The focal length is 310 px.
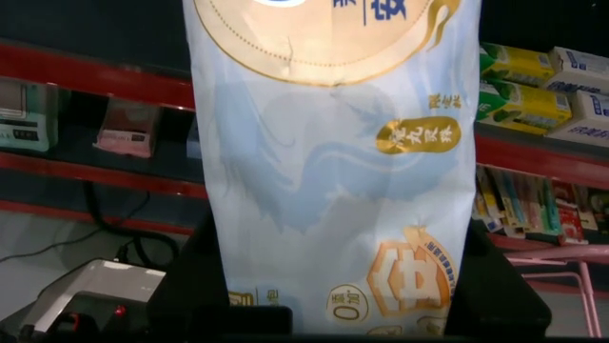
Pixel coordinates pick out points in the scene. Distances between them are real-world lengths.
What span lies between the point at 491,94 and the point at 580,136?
14.7 centimetres

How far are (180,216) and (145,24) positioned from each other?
841 millimetres

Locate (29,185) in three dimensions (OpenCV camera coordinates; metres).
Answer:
(-0.947, 0.048, 1.095)

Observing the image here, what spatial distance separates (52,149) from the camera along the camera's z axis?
704 mm

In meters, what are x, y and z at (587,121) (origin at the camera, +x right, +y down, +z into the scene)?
(0.335, -0.059, 0.366)

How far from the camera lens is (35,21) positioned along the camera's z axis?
1.157ft

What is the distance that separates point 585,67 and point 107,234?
4.469 ft

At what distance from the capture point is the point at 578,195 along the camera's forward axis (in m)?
0.840

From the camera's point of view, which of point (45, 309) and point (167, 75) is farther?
point (45, 309)

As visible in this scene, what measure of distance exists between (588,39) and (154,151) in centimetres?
81.1

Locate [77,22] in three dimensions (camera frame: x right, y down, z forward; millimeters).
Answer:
(-256, -171, 359)

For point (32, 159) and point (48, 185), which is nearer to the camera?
point (32, 159)

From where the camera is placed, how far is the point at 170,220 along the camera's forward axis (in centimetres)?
109.9

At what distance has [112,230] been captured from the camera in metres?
1.111

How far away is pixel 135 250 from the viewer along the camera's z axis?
1.149 m

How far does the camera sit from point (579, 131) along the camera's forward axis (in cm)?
38.5

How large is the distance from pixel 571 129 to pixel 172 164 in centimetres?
72.7

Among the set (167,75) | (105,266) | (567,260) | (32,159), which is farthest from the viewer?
(105,266)

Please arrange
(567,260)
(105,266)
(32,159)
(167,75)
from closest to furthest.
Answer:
(167,75) < (567,260) < (32,159) < (105,266)

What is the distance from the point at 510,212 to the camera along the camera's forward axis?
782 mm

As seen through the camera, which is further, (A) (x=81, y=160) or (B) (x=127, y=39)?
(A) (x=81, y=160)

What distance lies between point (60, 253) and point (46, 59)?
3.452ft

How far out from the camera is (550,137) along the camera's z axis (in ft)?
1.327
